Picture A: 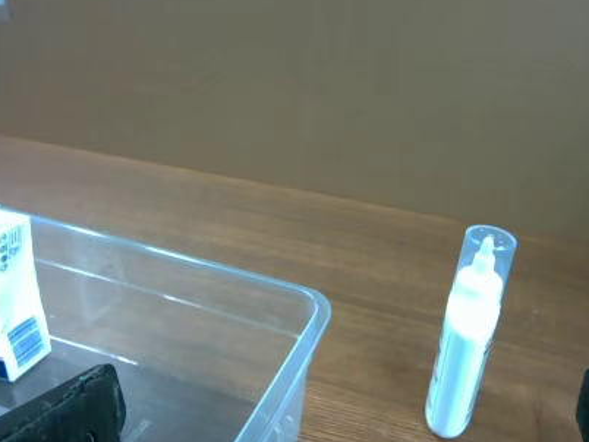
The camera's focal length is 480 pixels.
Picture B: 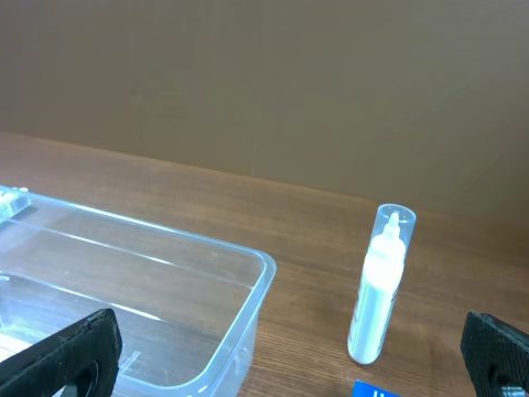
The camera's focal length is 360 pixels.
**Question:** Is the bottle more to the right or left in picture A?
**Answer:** Right.

